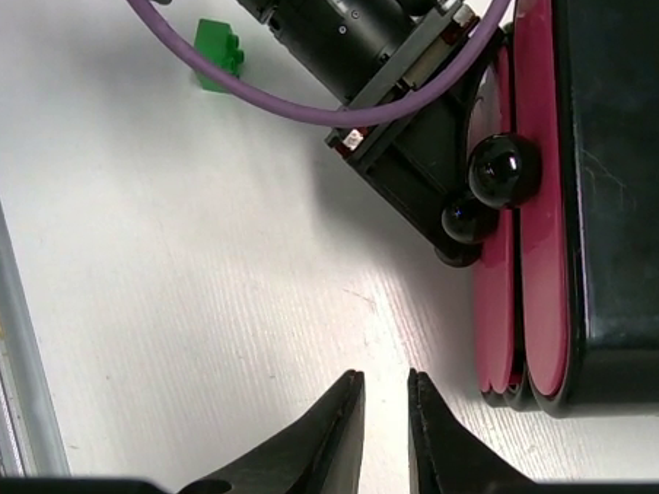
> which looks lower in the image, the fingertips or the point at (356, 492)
In the image, the point at (356, 492) appears lower than the fingertips.
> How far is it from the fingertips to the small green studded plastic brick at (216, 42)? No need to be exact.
12 inches in a straight line.
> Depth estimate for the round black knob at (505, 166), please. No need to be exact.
I'd estimate 9 inches.
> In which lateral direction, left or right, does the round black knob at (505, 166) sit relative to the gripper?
right
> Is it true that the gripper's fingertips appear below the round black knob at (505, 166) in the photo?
Yes.
